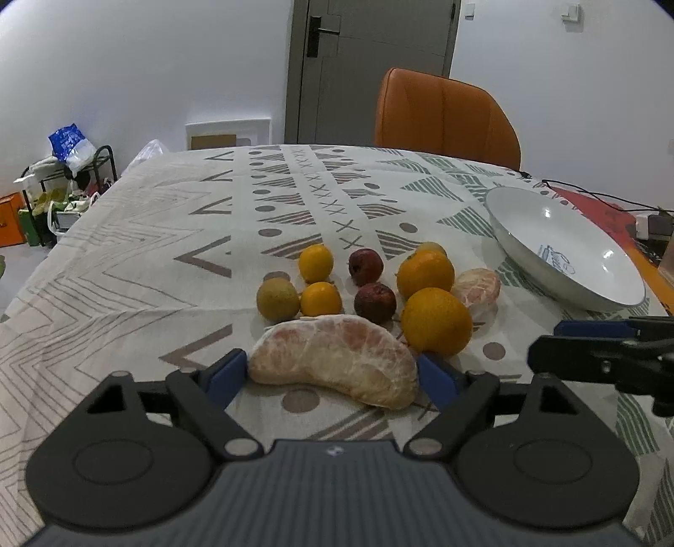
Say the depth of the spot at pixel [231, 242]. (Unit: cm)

23.2 cm

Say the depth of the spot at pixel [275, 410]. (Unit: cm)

13.9 cm

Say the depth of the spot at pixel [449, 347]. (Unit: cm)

15.3 cm

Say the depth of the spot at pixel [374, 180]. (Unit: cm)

36.1 cm

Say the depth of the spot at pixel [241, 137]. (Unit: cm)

146.2 cm

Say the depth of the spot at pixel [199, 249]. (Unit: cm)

22.2 cm

